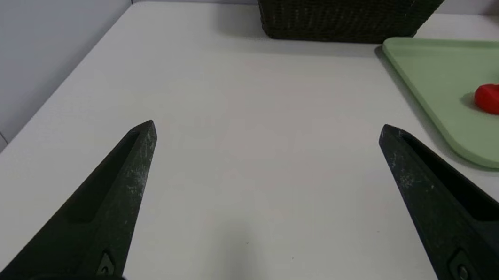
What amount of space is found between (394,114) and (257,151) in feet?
0.55

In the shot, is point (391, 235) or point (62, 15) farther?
point (62, 15)

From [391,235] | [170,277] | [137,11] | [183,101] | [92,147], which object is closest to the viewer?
[170,277]

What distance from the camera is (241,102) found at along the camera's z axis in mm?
345

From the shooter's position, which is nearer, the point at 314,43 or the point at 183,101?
the point at 183,101

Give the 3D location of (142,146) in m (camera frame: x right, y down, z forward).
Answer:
(-0.038, 0.002, 0.107)

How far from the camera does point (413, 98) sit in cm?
36.5

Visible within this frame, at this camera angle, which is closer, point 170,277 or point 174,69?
point 170,277

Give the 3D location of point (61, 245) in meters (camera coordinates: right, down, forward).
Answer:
(-0.042, 0.024, 0.066)

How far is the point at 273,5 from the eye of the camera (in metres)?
0.42

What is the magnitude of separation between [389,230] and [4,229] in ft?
0.93

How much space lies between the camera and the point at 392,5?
416 mm

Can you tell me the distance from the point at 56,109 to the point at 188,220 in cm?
21.2

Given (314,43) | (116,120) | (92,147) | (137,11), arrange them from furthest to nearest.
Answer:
1. (137,11)
2. (314,43)
3. (116,120)
4. (92,147)

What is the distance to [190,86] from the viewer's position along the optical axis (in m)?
0.36

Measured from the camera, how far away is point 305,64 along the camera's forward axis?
1.368 feet

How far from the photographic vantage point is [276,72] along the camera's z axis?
1.308 feet

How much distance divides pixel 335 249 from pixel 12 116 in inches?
13.52

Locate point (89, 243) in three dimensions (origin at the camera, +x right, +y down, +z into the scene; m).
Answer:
(-0.036, 0.023, 0.067)

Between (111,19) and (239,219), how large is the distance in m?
0.45

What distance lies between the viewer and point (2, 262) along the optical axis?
198mm

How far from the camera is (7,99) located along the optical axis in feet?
1.00

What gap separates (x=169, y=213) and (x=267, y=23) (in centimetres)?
33.4
